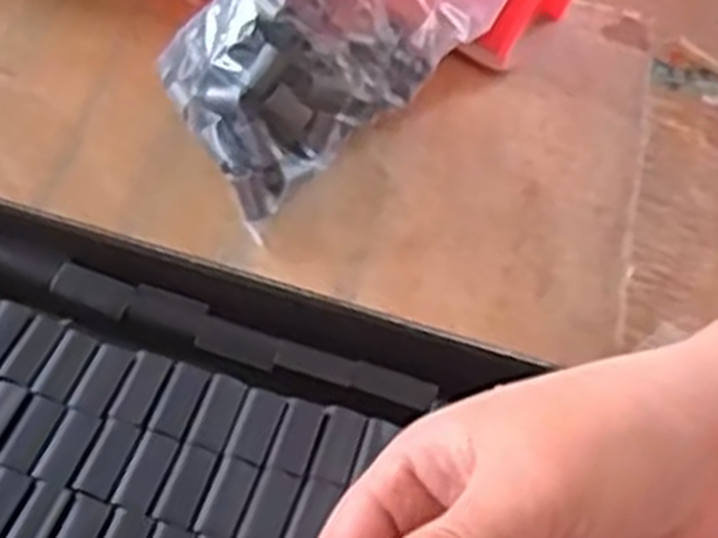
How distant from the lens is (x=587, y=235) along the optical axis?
49.8 cm

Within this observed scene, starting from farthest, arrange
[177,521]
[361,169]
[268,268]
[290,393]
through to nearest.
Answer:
[361,169]
[268,268]
[290,393]
[177,521]

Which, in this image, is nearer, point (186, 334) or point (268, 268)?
point (186, 334)

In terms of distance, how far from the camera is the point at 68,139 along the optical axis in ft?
1.583

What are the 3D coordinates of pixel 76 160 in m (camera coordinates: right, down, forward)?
(-0.130, -0.050, 0.478)

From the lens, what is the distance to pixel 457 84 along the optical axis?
547 mm

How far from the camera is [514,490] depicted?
0.870 feet

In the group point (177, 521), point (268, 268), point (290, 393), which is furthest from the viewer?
point (268, 268)

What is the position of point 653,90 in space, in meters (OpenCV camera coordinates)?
(0.155, -0.095, 0.600)

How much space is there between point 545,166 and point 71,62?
0.235 metres

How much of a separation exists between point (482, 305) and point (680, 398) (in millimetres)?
181

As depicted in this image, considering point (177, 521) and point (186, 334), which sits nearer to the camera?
point (177, 521)

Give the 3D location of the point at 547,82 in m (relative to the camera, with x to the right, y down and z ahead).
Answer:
(0.094, -0.095, 0.562)

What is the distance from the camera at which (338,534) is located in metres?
0.288

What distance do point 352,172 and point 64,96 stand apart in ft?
0.469

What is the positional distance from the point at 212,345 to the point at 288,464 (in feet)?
0.198

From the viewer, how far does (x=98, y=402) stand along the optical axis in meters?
0.378

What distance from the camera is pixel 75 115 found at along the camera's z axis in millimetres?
493

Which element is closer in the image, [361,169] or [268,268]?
[268,268]

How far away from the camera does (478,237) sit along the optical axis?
1.587ft

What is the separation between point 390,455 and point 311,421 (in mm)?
99

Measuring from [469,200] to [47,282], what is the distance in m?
0.197

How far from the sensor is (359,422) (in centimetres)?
39.4
